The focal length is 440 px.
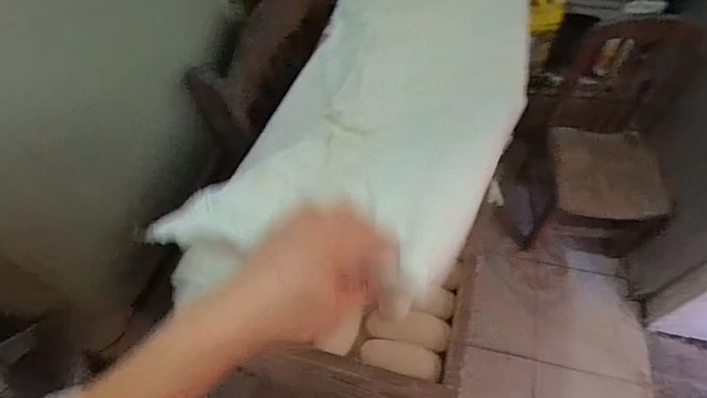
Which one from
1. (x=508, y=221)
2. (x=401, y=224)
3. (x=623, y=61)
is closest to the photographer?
(x=401, y=224)

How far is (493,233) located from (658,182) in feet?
1.450

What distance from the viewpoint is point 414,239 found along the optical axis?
0.359 meters

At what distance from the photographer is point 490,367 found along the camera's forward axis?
1174 millimetres

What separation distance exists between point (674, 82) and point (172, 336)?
1.390 metres

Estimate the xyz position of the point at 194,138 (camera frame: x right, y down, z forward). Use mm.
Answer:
(-217, -82, 605)

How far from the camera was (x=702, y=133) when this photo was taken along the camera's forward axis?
110.4 cm

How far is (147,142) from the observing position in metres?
0.534

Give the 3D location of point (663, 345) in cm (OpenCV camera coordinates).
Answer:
(85.4, 40.4, 122.0)

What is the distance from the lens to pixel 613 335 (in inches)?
49.18

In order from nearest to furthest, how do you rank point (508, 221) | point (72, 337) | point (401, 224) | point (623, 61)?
point (401, 224)
point (72, 337)
point (623, 61)
point (508, 221)

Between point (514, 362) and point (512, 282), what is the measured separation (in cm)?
22.8

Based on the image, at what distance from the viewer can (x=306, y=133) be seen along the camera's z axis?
609 mm

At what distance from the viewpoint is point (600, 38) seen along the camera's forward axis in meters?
1.202

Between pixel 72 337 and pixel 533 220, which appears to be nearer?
pixel 72 337

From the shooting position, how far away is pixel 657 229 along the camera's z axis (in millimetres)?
1191

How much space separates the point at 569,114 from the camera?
1.312 m

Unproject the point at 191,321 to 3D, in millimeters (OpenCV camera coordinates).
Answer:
(-96, 73, 263)

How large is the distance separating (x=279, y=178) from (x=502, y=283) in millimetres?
1020

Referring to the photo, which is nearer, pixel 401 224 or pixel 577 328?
pixel 401 224

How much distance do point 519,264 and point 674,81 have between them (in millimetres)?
640

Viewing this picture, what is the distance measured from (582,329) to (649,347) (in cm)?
17.3
